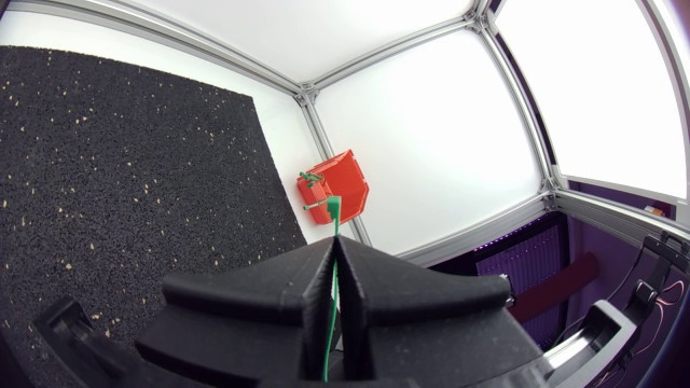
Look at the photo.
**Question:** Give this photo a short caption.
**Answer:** Gripper above a workspace with a red bin

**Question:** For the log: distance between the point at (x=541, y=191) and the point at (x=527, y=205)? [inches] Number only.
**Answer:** 3.3

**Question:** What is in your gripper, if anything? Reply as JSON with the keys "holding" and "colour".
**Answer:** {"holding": "a thin strip-like object", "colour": "green"}

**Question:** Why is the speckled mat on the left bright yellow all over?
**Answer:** It isn't bright yellow; the mat is black with small pale specks.

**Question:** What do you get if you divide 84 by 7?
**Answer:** Dividing 84 by 7 gives 12.

